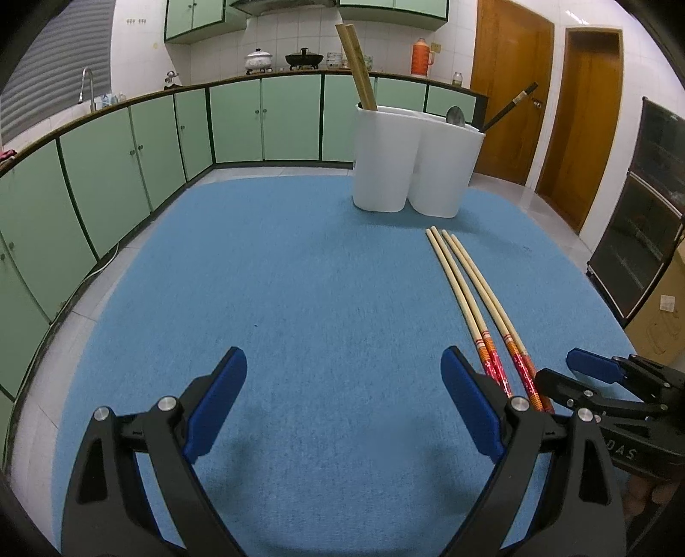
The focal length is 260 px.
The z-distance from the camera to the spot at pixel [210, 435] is 0.07 metres.
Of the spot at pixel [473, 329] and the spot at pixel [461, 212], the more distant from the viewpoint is the spot at pixel [461, 212].
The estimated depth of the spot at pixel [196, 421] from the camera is 0.06 metres.
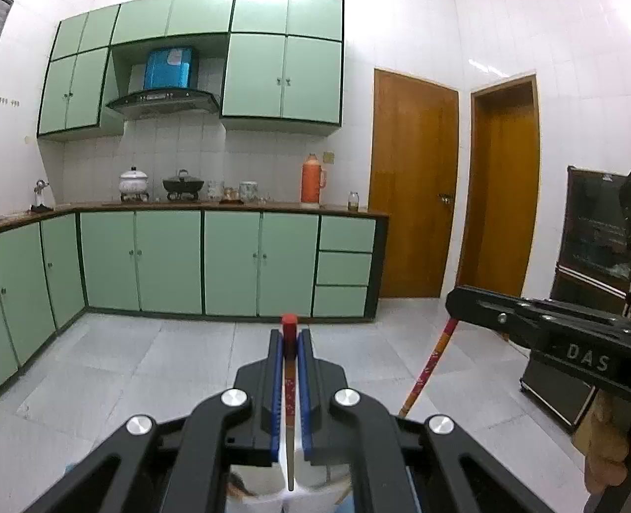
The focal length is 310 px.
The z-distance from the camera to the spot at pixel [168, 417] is 1.02 metres.
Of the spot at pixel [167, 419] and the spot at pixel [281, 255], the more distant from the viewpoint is the spot at pixel [281, 255].
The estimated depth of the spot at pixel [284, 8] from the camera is 1.60 metres.
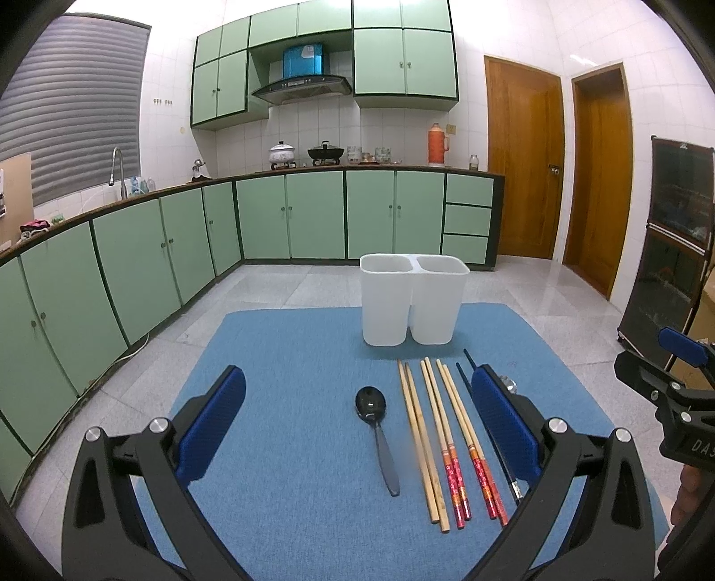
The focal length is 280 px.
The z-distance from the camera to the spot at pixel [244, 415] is 0.28 metres.
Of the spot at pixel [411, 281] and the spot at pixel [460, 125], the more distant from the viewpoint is the spot at pixel [460, 125].
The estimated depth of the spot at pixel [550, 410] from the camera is 0.26 metres.
